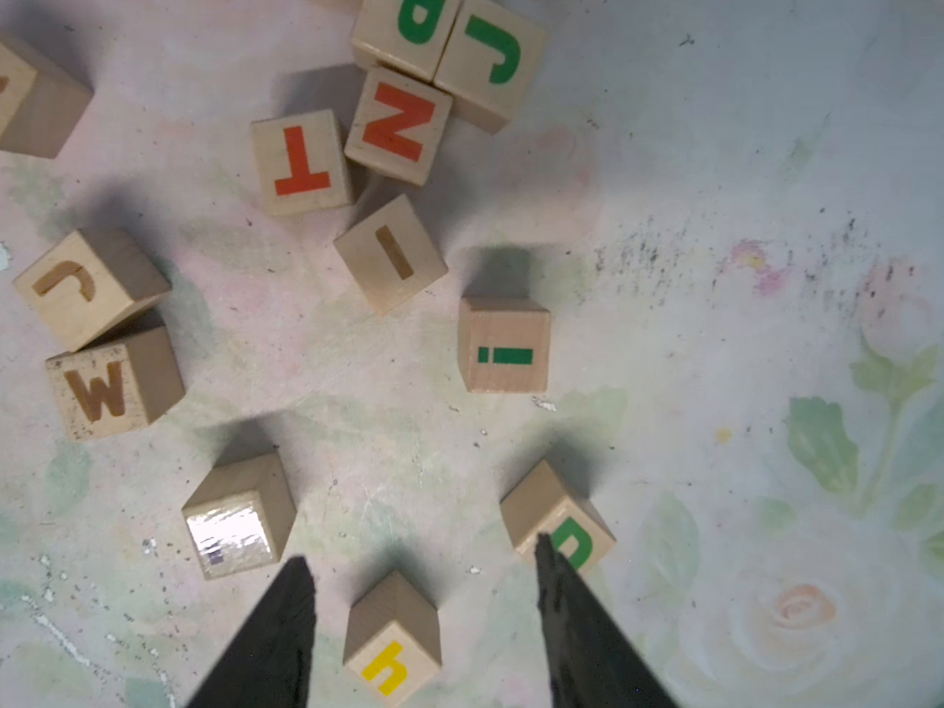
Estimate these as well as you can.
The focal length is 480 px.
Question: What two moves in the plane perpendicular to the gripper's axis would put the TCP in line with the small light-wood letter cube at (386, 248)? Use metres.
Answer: left by 0.010 m; up by 0.026 m

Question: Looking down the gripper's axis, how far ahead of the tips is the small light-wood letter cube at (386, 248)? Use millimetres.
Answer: 95 mm

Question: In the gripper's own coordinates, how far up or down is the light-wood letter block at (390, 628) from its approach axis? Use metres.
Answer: down by 0.107 m

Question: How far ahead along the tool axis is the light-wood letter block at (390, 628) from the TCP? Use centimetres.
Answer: 5.4 cm

